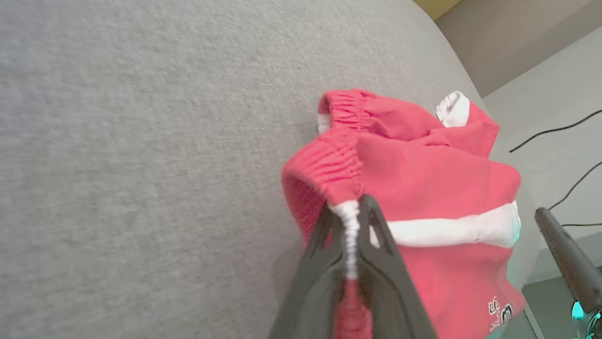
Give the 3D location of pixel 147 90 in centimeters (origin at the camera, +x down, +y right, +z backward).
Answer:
(-3.0, -5.8, -13.8)

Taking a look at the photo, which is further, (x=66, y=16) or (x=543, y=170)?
(x=543, y=170)

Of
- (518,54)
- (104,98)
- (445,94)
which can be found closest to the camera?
(104,98)

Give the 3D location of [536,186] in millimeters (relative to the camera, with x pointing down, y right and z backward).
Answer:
(50, 689, -895)

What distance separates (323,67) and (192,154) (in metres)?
0.120

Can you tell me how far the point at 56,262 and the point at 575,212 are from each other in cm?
109.6

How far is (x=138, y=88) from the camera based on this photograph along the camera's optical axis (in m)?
0.136

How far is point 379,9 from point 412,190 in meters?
0.308

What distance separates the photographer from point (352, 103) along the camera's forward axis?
0.171 m

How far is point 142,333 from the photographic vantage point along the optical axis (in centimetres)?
10.5

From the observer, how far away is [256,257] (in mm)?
138

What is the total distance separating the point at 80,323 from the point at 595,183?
109.5cm

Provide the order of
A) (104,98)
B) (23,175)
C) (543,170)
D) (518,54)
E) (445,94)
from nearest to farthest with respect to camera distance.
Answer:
(23,175) → (104,98) → (445,94) → (518,54) → (543,170)

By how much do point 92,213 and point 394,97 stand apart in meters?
0.233

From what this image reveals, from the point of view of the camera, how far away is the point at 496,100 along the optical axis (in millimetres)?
998

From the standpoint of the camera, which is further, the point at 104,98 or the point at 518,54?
the point at 518,54

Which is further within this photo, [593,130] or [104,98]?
[593,130]

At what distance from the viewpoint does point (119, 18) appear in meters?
0.144

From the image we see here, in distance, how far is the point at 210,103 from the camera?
0.154 m

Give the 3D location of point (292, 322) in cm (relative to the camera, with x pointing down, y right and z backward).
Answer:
(2.8, -0.2, -6.1)

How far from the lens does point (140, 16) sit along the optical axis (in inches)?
5.95

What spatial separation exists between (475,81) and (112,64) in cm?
86.8

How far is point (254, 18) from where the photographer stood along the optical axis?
0.200 meters
